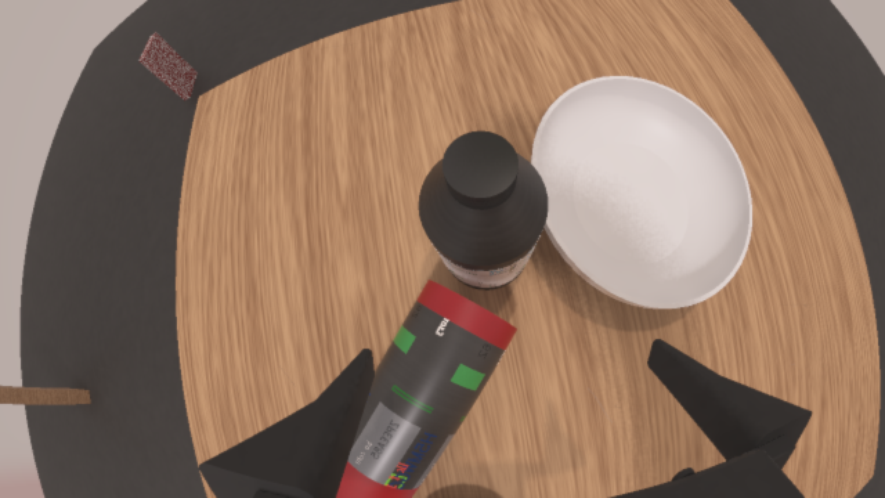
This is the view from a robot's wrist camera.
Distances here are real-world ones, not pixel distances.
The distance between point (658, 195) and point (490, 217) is 191 mm.
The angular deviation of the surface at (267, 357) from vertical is 90 degrees.
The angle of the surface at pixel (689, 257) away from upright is 59 degrees.
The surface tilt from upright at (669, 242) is 89 degrees.
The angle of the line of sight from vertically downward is 16 degrees.
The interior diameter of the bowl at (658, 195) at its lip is 176 mm.
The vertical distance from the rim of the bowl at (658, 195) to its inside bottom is 45 mm.
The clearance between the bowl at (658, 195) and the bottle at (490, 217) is 5 mm.
